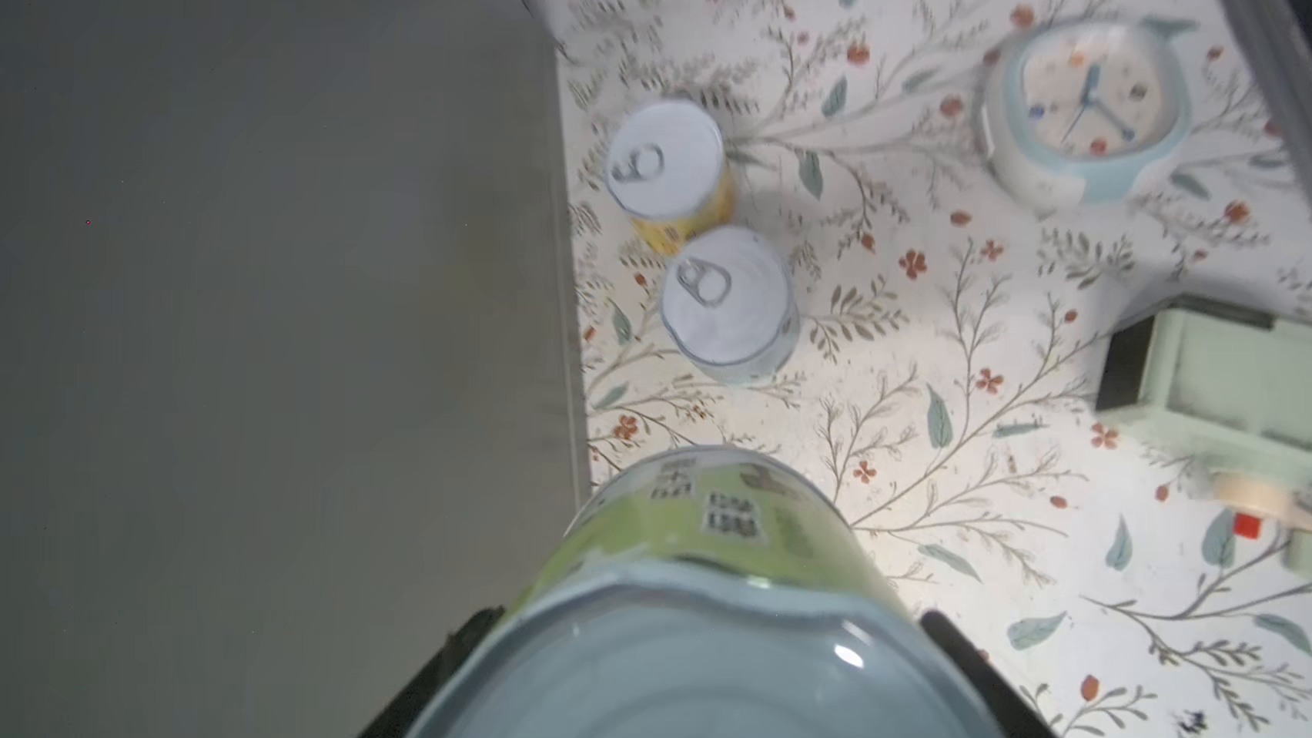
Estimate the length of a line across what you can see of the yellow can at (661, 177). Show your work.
Actual size ≈ 7.3 cm
Edge pixels: (616, 203), (724, 142)
Apparent size = √((724 - 616)² + (203 - 142)²) = 124 px
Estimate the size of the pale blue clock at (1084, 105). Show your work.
Actual size ≈ 10.5 cm
Edge pixels: (1070, 21), (1100, 202)
Apparent size = √((1100 - 1070)² + (202 - 21)²) = 183 px
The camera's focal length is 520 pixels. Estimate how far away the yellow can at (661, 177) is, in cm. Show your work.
Depth = focal length · actual size / apparent size = 520 · 7.3 / 124 = 30.6 cm
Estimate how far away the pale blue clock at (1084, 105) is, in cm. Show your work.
Depth = focal length · actual size / apparent size = 520 · 10.5 / 183 = 29.8 cm
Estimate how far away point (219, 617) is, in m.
0.130
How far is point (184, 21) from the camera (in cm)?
14.7
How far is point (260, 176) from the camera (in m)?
0.161
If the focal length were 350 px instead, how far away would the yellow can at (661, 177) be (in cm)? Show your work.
Depth = focal length · actual size / apparent size = 350 · 7.3 / 124 = 20.6 cm
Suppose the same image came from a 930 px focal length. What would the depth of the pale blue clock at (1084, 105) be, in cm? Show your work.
Depth = focal length · actual size / apparent size = 930 · 10.5 / 183 = 53.4 cm
